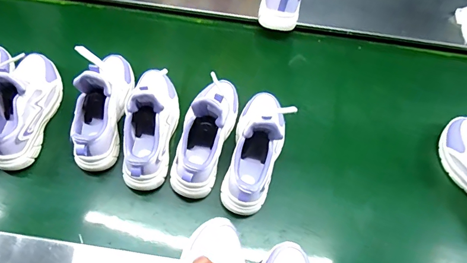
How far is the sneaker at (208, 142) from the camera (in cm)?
65.7
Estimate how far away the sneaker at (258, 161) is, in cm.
65.3
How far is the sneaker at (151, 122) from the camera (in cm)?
65.5
